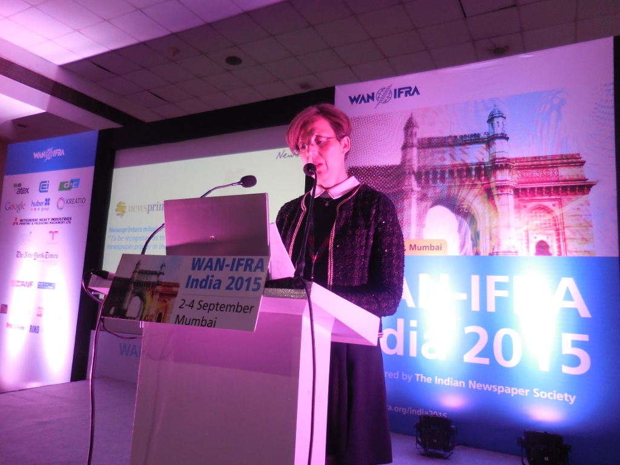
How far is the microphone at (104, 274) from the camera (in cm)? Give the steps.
Opposite edges: (91, 271), (114, 277)
Real span parallel to the image plane ≈ 6.7 cm
Span in pixels = sqrt((114 - 91)^2 + (277 - 271)^2) = 24 px
Focal length ≈ 450 px
Depth = focal length * real span / span in pixels = 450 * 6.7 / 24 = 125.6 cm
